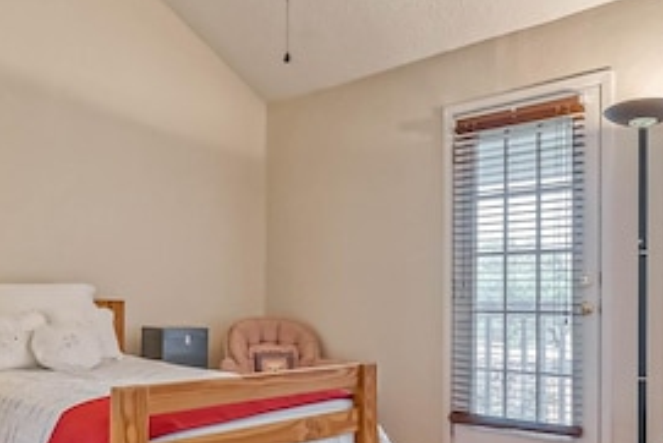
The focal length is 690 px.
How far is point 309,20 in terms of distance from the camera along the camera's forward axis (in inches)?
177

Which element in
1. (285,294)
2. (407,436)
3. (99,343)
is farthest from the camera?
(285,294)

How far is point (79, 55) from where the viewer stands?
4.35m

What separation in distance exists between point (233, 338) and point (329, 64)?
2.02 metres

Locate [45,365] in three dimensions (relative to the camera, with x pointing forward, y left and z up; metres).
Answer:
(3.30, 1.41, -0.72)

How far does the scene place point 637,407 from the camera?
3.46 meters

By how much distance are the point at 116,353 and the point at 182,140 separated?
1737mm

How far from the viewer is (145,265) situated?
4612 mm

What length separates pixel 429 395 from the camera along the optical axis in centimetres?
434

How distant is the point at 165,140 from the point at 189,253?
2.65 ft

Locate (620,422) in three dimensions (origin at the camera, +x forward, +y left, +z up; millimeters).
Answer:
(3553, -1481, -1043)

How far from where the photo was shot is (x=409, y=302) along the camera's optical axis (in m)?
4.48

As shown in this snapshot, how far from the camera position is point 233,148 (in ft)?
17.3

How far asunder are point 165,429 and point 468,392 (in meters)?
2.50

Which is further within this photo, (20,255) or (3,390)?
(20,255)

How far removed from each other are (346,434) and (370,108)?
105 inches

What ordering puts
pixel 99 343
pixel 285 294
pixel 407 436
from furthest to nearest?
pixel 285 294 → pixel 407 436 → pixel 99 343

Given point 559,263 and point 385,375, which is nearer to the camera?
point 559,263

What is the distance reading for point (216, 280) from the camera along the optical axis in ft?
16.6

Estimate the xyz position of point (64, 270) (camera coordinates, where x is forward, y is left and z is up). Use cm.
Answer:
(417, 165, -31)

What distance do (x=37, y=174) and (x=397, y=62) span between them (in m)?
2.36

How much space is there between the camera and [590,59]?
12.5ft

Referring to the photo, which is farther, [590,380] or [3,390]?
[590,380]
